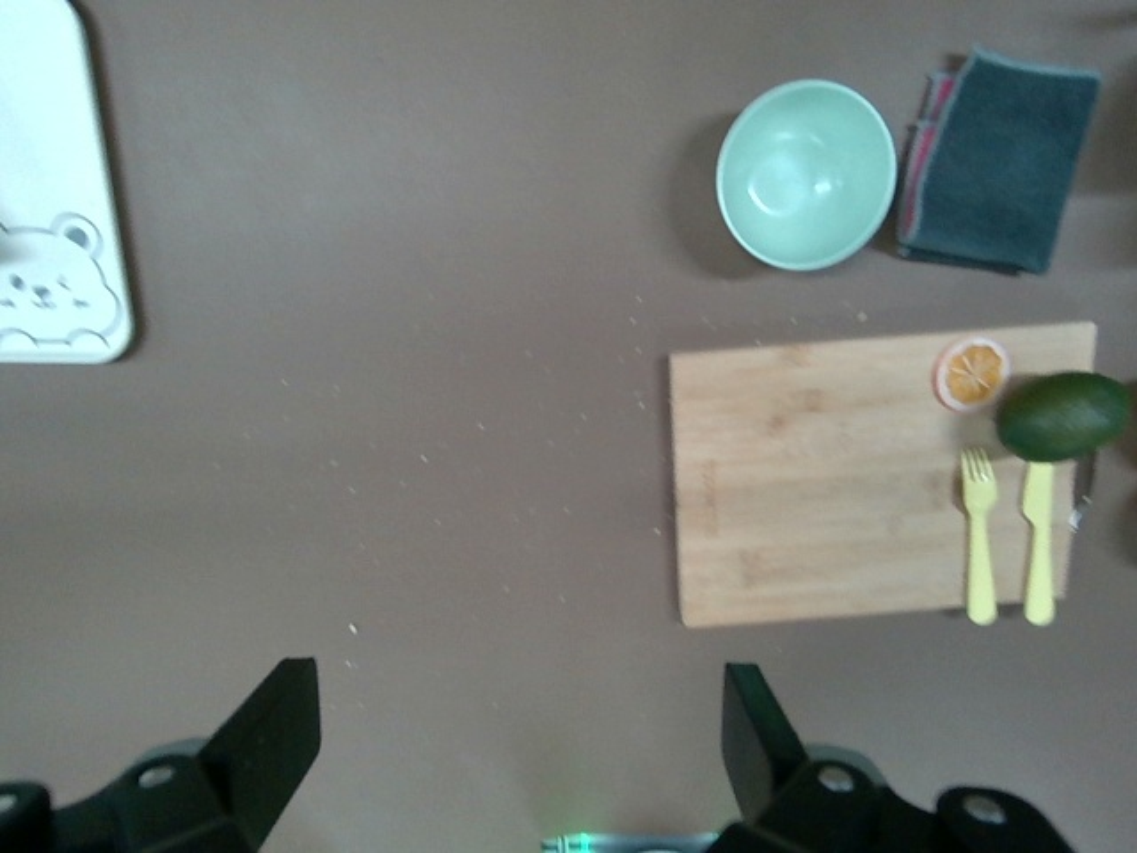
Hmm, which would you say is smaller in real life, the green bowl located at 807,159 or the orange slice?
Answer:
the orange slice
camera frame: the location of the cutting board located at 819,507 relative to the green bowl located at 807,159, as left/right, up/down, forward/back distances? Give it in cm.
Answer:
right by 3.5 cm, down by 25.7 cm, forward by 7.4 cm
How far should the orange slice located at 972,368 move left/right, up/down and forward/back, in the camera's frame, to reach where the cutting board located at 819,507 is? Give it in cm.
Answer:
left by 10.7 cm, down by 11.1 cm, forward by 3.4 cm
